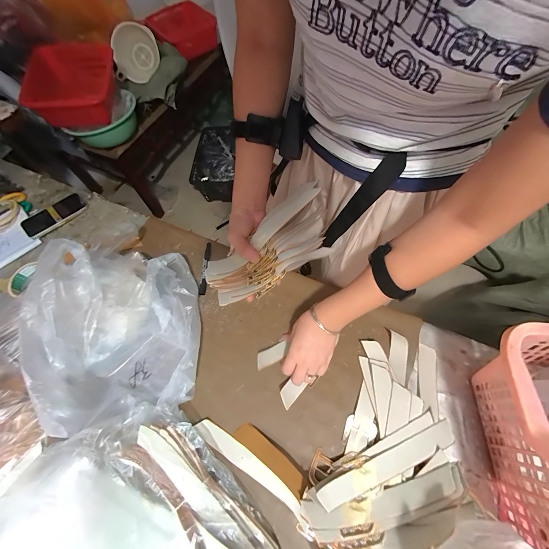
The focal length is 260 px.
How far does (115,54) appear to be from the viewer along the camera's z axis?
121.2 cm

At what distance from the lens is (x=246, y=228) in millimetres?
429

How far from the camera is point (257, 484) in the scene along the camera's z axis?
1.361 feet

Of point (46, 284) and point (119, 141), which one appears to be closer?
point (46, 284)

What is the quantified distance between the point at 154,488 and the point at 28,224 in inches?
28.23

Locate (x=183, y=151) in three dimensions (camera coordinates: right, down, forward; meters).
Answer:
(-0.648, -0.877, 1.862)

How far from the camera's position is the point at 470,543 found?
0.922 feet

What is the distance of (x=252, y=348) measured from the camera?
51.6 centimetres

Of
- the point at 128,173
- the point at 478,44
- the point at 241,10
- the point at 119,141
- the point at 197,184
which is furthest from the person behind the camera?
the point at 197,184

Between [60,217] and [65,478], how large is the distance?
0.614 meters

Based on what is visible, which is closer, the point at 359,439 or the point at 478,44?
the point at 478,44

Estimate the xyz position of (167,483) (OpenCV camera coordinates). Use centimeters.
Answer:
(-16.1, 31.3, 39.2)

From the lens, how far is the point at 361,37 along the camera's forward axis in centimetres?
21.8

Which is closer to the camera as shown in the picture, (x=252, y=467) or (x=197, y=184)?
(x=252, y=467)

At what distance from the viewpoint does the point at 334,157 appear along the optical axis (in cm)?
39.8

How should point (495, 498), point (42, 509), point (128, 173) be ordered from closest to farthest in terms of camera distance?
point (42, 509) < point (495, 498) < point (128, 173)

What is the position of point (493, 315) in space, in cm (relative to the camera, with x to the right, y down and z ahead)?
(71.4, 13.4, 85.4)

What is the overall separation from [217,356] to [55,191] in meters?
0.717

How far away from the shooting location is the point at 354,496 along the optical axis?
0.379m

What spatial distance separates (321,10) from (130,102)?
1207 mm

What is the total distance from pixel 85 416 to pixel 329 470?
0.410 m

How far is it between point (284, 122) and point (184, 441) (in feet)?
1.686

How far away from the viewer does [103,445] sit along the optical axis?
0.402m
